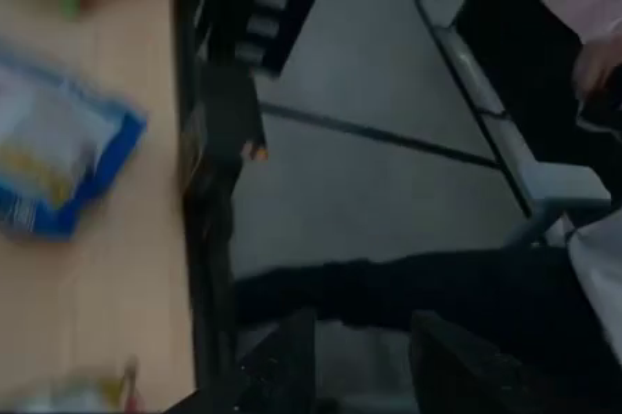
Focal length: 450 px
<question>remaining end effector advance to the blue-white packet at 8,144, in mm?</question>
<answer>The blue-white packet at 8,144: 122 millimeters.</answer>
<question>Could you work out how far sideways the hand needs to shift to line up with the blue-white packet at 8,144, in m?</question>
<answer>Around 0.164 meters left.</answer>
